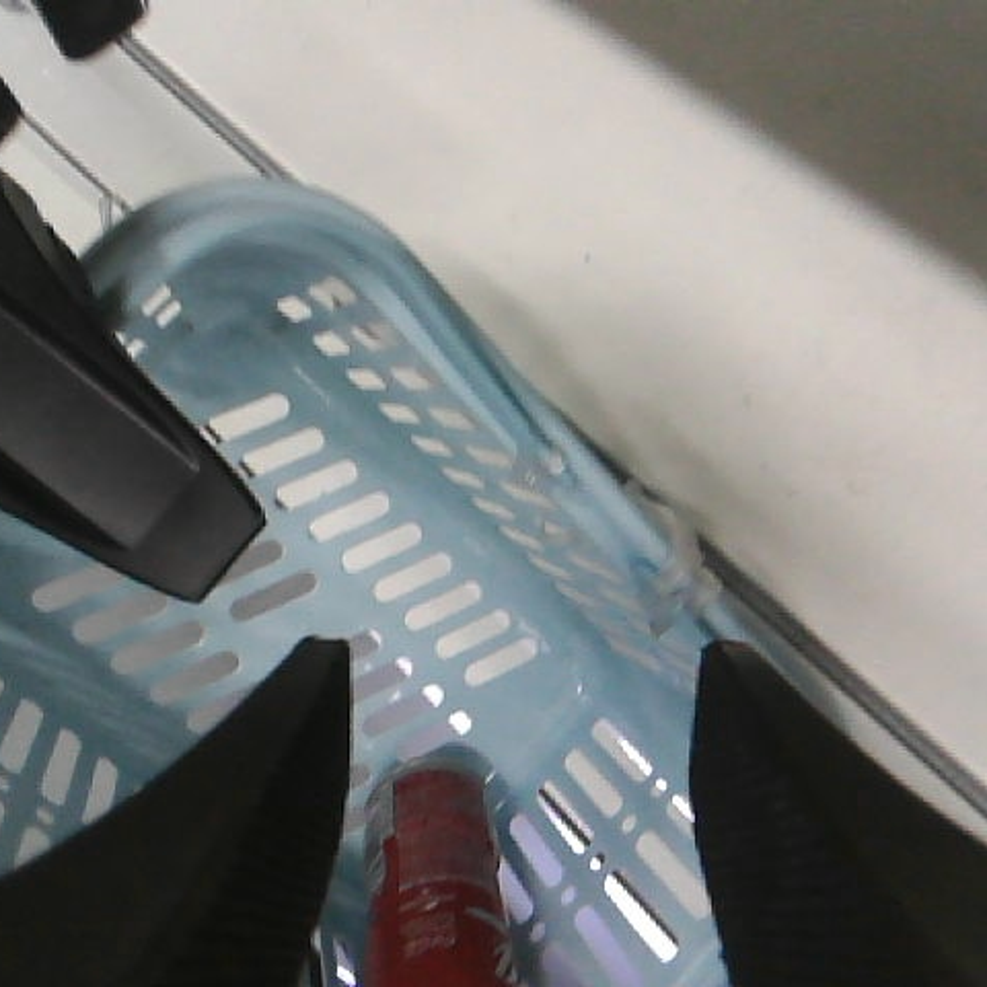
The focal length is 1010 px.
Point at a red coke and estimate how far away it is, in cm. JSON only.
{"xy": [436, 872], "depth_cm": 33.4}
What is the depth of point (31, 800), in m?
0.339
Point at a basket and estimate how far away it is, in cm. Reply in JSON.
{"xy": [385, 535], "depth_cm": 39.8}
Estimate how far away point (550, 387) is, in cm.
37.4
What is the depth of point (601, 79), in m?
0.445
